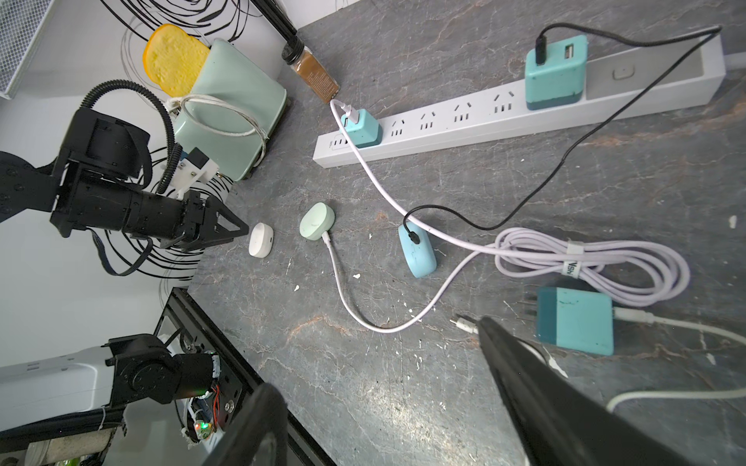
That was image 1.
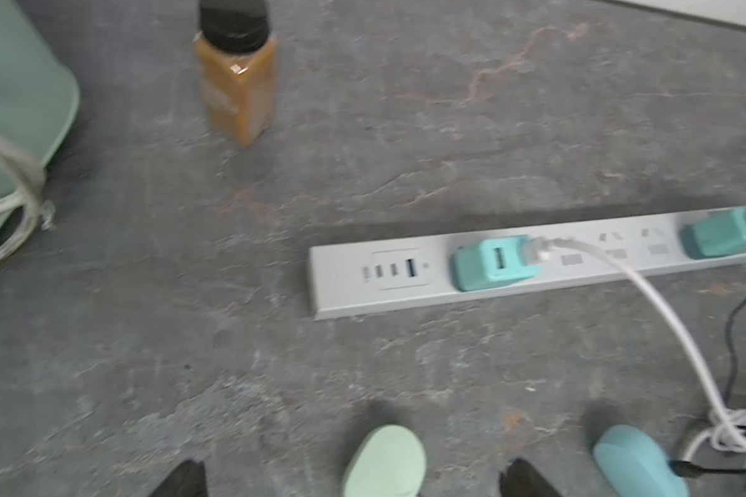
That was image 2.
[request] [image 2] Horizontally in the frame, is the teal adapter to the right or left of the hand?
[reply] right
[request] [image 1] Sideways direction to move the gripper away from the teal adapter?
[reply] left
